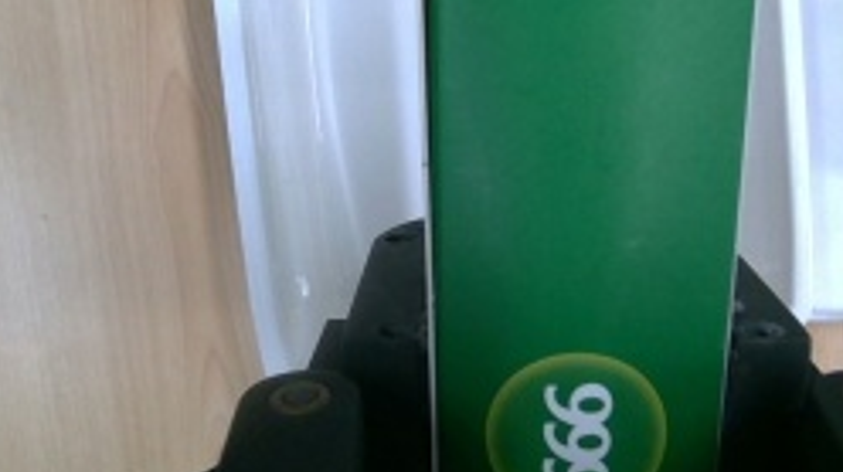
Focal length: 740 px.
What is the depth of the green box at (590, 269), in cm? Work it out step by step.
Real size: about 2.8 cm
Endpoints: (433, 269), (732, 269)
Size in pixels = 732 - 433 = 299 px
Distance = focal length * real size / size in pixels = 740 * 2.8 / 299 = 6.9 cm
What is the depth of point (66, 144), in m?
0.325
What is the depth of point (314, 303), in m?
0.343
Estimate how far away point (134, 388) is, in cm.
33.7
